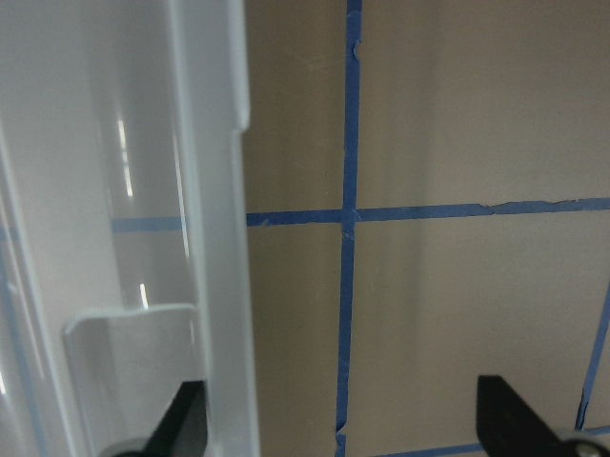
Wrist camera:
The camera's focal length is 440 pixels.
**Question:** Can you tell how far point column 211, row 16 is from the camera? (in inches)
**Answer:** 10.7 inches

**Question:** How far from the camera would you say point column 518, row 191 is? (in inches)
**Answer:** 13.4 inches

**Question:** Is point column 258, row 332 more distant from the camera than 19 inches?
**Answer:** no

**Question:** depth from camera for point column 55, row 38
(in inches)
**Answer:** 10.3 inches

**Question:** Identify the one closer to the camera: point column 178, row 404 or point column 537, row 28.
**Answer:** point column 178, row 404

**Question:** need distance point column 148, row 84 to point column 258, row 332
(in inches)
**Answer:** 7.7 inches

